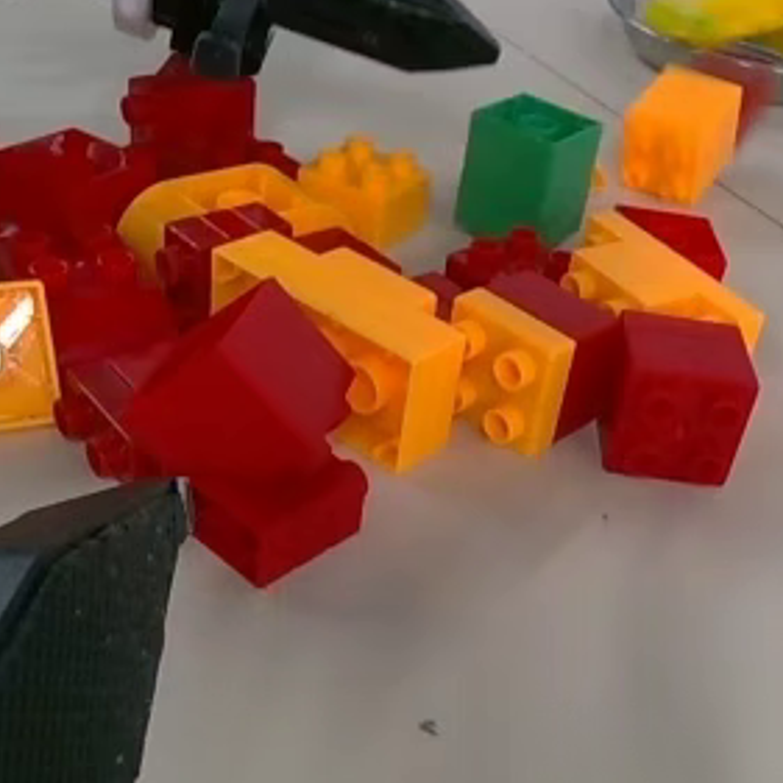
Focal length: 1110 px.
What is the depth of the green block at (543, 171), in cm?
35.5
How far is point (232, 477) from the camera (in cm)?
22.2
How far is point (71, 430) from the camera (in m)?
0.238
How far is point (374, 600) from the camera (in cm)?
22.6
